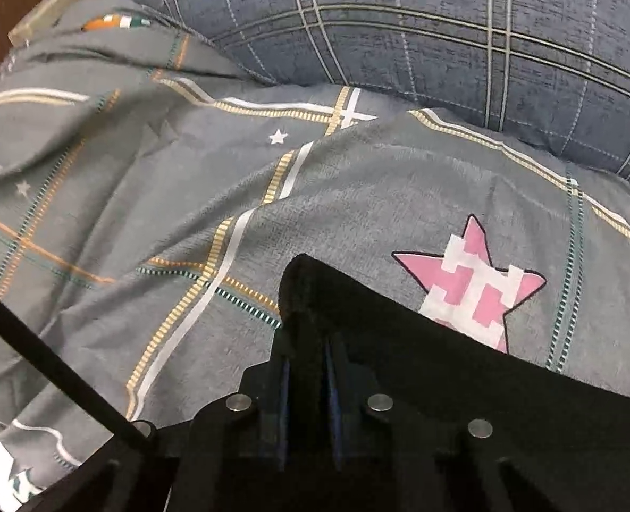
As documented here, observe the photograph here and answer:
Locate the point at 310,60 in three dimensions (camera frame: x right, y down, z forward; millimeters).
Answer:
(-2, -184, 270)

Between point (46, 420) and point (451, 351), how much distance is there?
314mm

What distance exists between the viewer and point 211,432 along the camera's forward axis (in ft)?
0.219

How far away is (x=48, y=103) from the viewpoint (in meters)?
0.201

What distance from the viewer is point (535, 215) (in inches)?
7.59

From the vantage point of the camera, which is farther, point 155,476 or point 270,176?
point 270,176

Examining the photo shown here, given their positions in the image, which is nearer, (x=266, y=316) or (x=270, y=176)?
(x=266, y=316)

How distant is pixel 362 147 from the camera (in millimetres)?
235

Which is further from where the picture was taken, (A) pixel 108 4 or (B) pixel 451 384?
(A) pixel 108 4

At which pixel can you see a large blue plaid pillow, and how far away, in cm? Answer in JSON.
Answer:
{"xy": [467, 3], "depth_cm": 16.8}

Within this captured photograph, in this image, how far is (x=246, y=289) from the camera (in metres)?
0.203

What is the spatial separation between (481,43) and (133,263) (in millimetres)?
320

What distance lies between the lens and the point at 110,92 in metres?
0.224

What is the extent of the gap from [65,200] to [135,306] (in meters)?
0.124

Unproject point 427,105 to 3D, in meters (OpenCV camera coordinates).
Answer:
(0.104, -0.137, 0.263)

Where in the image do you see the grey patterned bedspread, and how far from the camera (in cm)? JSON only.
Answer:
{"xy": [137, 184], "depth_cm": 26.0}

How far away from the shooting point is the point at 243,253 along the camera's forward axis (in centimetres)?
21.0

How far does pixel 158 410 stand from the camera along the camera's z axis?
17.6 centimetres

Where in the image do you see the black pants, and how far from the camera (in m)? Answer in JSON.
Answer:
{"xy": [494, 397], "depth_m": 0.130}

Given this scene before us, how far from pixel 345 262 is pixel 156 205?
6.50 inches
